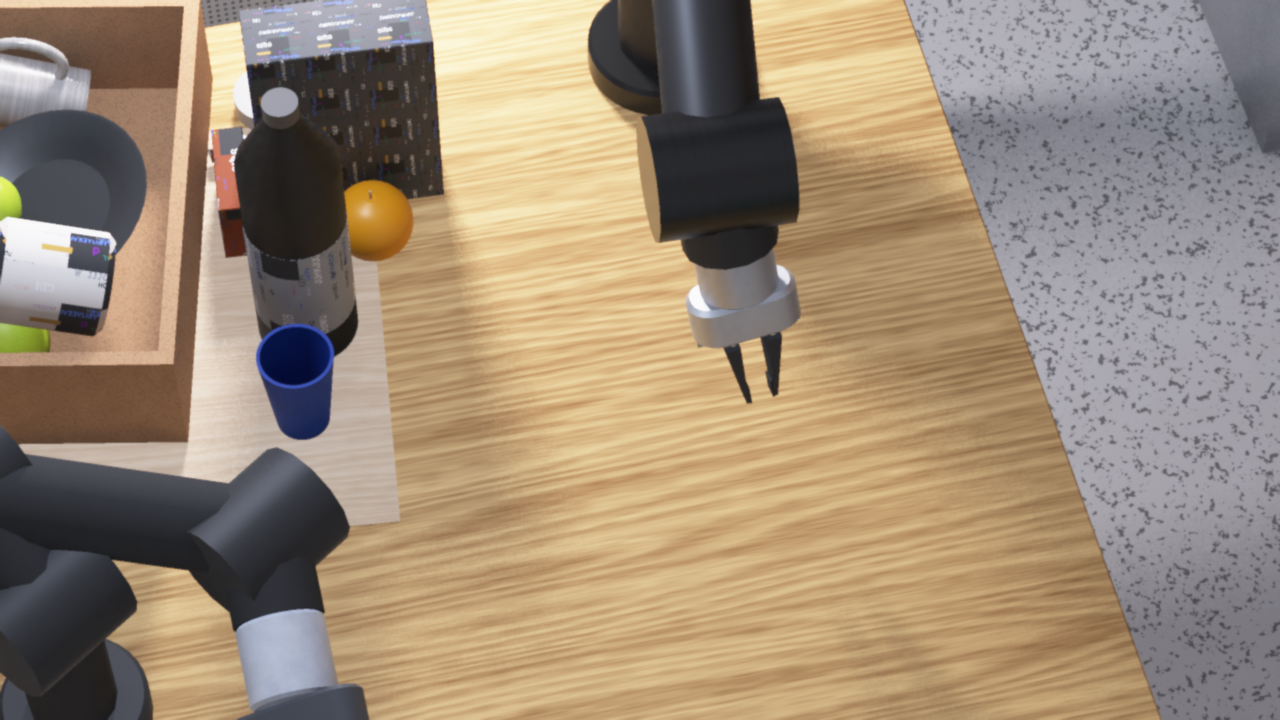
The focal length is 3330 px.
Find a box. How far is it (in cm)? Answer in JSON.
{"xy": [227, 189], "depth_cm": 292.6}
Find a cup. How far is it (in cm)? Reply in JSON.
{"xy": [298, 378], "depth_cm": 286.7}
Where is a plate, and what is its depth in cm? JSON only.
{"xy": [75, 171], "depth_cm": 293.6}
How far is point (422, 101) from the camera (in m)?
2.90
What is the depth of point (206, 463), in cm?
285.1
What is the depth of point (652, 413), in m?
2.88
